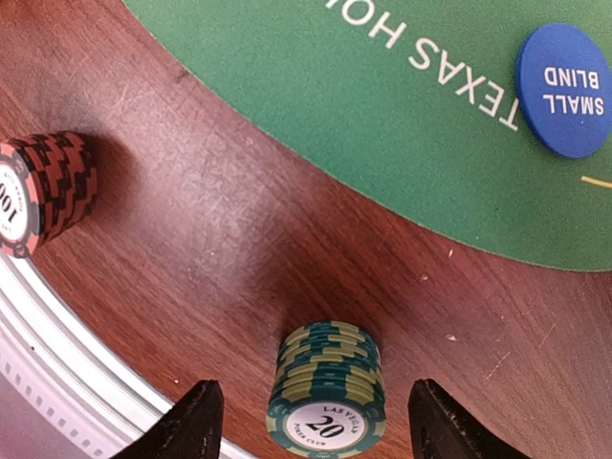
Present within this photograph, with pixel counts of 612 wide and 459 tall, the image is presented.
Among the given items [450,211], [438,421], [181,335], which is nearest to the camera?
[438,421]

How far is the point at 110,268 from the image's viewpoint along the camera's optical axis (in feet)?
0.378

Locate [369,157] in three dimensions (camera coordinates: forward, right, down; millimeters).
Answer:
(95, 18, -21)

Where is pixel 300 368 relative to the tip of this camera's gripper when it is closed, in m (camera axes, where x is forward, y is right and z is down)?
(0.003, -0.005, -0.010)

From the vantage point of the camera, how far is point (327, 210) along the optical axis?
0.338 feet

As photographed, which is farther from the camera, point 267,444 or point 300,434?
point 267,444

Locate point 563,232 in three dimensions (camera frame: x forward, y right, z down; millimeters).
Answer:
(97, 95, 2)

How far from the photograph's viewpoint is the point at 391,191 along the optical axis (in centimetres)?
9.8

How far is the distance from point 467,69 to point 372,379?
0.102m

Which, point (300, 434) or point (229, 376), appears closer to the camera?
point (300, 434)

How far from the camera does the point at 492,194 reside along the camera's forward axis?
95mm

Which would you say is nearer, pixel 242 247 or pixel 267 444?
pixel 242 247

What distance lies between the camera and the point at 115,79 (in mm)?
94

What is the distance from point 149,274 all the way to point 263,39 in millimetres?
94

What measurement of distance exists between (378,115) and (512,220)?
2.30 inches

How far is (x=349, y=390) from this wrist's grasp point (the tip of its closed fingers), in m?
0.013

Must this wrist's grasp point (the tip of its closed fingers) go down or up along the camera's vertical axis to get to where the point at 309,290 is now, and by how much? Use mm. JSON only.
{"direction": "up", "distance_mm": 33}

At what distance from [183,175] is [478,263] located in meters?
0.107

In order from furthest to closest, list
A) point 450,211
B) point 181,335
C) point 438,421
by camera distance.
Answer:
point 181,335 > point 450,211 > point 438,421

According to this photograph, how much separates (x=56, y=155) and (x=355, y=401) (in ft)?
0.406

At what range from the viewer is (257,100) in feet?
0.304

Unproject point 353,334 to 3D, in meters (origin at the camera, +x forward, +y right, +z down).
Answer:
(0.109, 0.015, 0.037)

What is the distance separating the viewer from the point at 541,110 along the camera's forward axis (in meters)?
0.083

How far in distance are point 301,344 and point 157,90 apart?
0.100 m

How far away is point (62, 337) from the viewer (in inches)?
5.07

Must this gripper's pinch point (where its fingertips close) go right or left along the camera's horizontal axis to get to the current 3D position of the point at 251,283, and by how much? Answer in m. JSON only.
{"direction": "left", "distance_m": 0.022}

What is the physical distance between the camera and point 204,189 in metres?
0.104
